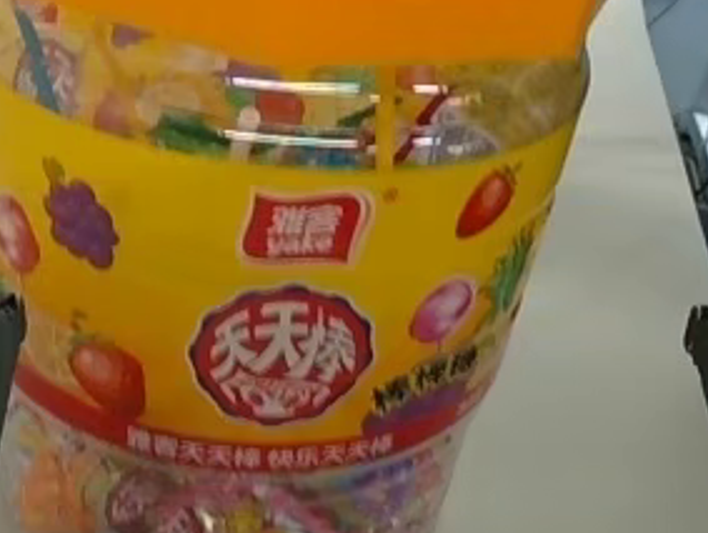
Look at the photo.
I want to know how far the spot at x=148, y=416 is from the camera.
17.9 cm

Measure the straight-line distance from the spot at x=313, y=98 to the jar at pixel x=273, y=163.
1.1 cm

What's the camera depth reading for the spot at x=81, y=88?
14.9 cm

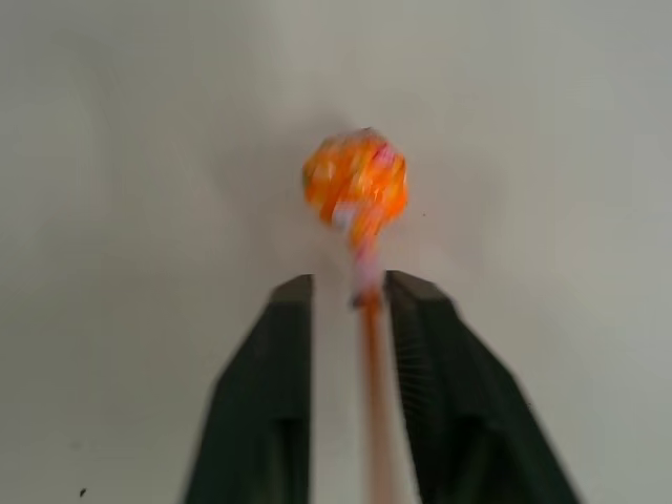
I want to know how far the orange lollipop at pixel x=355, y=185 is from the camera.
9.9 cm

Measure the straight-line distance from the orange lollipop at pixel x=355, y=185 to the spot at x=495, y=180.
4.4 cm

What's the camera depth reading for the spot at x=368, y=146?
10.2 cm

